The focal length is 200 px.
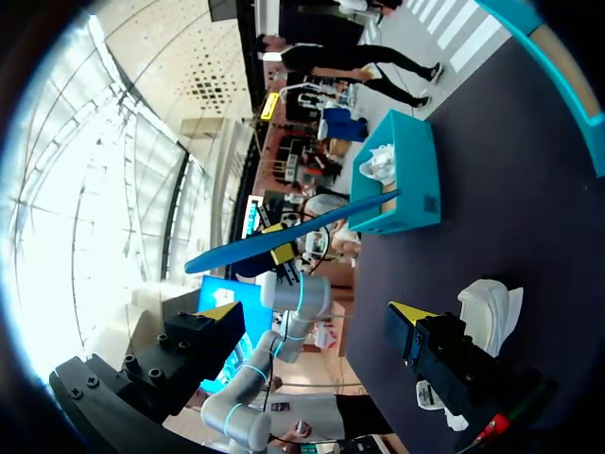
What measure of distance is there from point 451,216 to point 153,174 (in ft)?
20.23

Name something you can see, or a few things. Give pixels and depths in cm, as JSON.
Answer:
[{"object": "insole", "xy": [293, 232], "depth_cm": 18.6}]

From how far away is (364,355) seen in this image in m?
0.71

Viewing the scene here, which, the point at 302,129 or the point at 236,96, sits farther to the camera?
the point at 302,129

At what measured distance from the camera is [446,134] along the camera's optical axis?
39.2cm

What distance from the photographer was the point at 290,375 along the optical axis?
3.21 m

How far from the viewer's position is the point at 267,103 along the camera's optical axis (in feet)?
16.44

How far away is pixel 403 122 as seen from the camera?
0.43 meters

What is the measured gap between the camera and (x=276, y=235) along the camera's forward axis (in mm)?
178

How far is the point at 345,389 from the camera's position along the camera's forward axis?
7.769 feet

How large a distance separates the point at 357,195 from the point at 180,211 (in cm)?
622.2

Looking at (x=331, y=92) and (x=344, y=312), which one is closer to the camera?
(x=344, y=312)

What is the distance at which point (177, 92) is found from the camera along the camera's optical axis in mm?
3623

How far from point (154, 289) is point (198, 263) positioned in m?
5.90

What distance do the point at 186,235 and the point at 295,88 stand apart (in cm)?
537.5

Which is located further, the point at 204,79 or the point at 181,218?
the point at 181,218

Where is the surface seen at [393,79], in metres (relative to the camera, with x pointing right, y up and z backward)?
(1.152, 2.252, -2.128)

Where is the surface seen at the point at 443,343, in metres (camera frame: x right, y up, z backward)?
(0.048, -0.042, -0.055)
